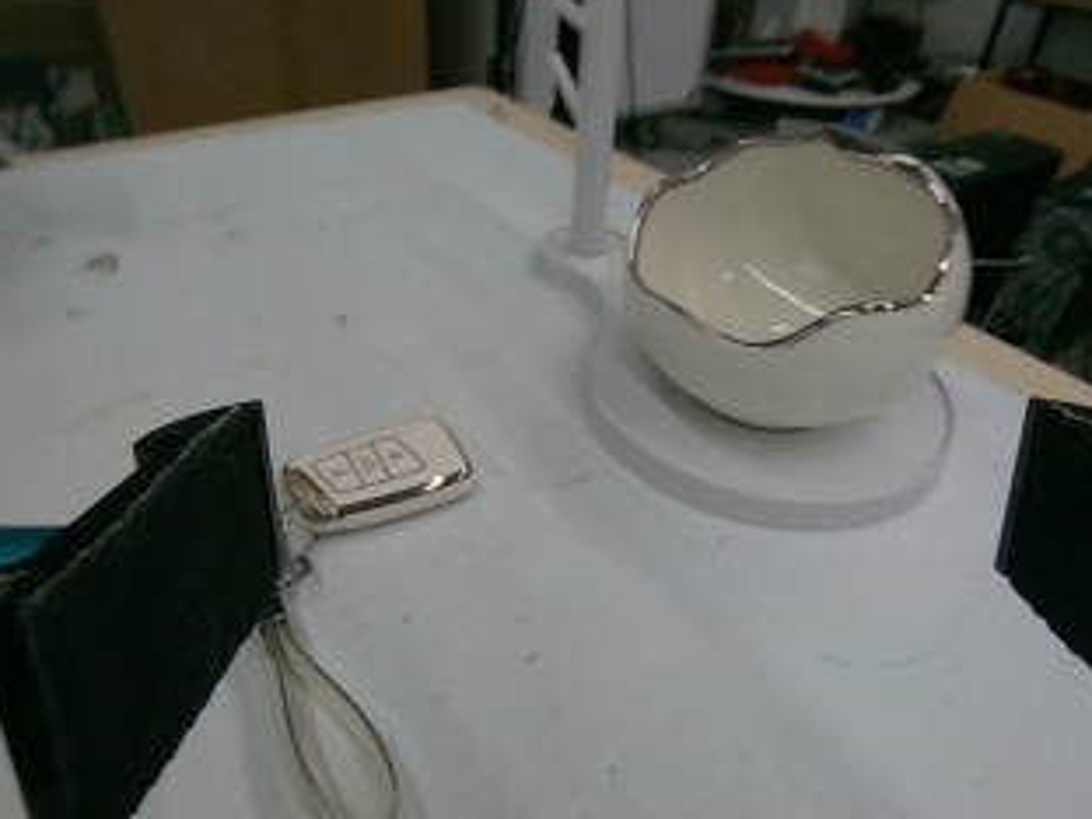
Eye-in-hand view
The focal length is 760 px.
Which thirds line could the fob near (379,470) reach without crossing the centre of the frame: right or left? Left
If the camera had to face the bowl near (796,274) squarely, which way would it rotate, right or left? Right
